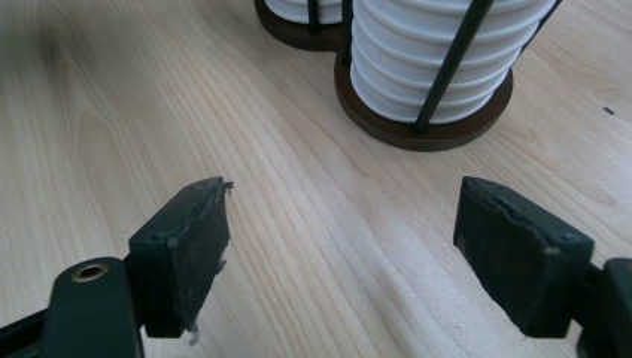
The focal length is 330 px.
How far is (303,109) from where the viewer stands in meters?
0.208

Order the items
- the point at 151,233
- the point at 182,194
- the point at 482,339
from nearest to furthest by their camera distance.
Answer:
the point at 151,233 → the point at 182,194 → the point at 482,339

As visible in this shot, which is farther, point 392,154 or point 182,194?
point 392,154

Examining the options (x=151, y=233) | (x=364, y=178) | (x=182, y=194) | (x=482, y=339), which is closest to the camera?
(x=151, y=233)

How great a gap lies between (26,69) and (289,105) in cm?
20.9

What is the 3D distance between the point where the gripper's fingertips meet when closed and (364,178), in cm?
7.4

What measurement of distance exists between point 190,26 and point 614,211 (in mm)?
298

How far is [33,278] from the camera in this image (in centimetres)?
17.4

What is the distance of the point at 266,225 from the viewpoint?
6.94 inches

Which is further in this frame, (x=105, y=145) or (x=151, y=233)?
(x=105, y=145)

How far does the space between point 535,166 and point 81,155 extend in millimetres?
274

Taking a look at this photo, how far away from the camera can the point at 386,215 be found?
173 millimetres

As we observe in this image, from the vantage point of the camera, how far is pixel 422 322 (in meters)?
0.150

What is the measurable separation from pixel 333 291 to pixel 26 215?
18.6cm

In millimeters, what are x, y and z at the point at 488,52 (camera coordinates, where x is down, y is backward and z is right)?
(-53, -136, 73)

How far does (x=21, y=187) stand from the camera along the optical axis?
0.199m

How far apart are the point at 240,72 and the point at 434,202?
0.504 feet

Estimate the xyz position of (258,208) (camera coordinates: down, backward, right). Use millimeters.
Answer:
(16, -181, -32)

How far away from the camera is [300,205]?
0.590ft

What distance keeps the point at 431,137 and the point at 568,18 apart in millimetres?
151

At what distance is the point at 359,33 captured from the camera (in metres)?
0.162

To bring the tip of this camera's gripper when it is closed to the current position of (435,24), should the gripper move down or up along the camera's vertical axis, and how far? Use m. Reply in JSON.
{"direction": "up", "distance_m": 0.066}

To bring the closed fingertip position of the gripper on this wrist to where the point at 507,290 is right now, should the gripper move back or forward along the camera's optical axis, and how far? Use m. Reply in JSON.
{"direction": "back", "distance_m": 0.037}

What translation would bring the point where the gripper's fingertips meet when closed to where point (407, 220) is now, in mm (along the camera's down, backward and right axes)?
(15, -59, 40)

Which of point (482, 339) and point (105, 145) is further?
point (105, 145)

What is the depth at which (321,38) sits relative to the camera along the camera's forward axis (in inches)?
8.62

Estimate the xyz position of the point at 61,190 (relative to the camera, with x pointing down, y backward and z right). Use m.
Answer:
(0.007, -0.196, -0.155)
